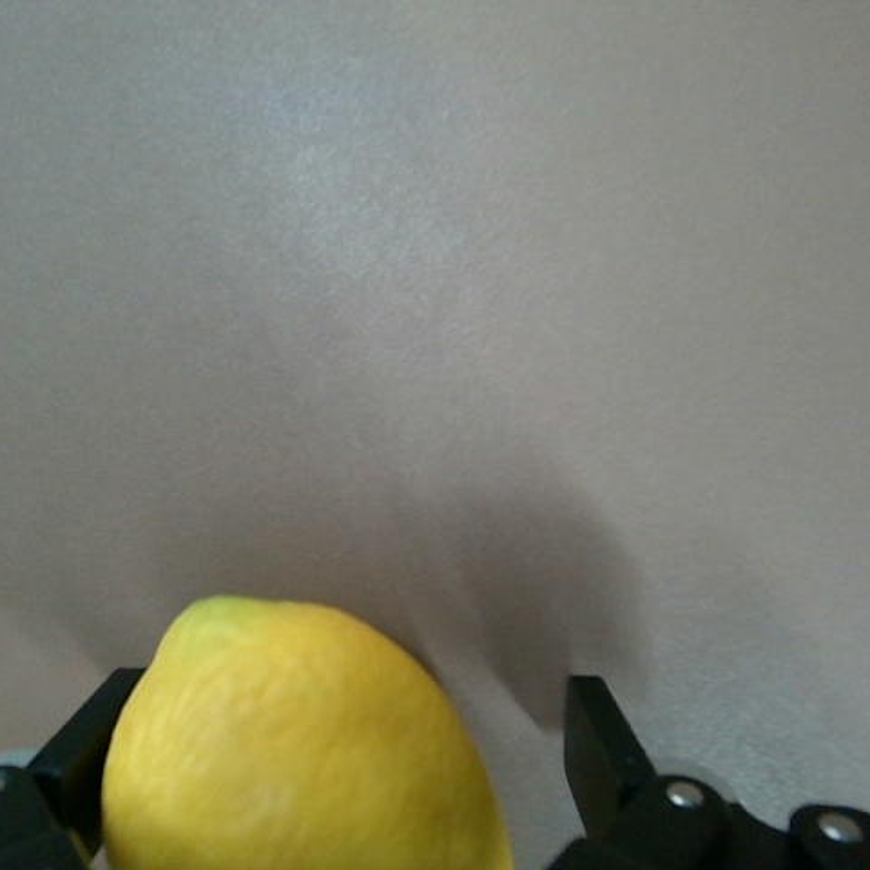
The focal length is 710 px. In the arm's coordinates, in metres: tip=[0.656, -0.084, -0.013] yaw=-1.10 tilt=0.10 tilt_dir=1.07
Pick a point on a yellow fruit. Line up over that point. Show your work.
Yellow fruit: at (299, 744)
Going straight down, the gripper lands at: (360, 708)
Offset right in the image ≈ -0.003 m
Offset up in the image ≈ 0.014 m, ignoring height (the point only appears below the landing spot because of the viewpoint)
Image right, in the arm's axes = (cos(yaw), sin(yaw)) = (cos(-1.10), sin(-1.10)) = (0.454, -0.891)
Image up, in the arm's axes = (-sin(yaw), cos(yaw)) = (0.891, 0.454)
Move = offset right × image right + offset up × image up = -0.003 × (0.454, -0.891) + 0.014 × (0.891, 0.454) = (0.011, 0.009) m
New position = tip + move = (0.656, -0.084) + (0.011, 0.009) = (0.667, -0.075) m
Distance to move = √(0.011² + 0.009²) = 0.014 m
Already lined up (within 0.02 m)? 0.014 < 0.02, so yes
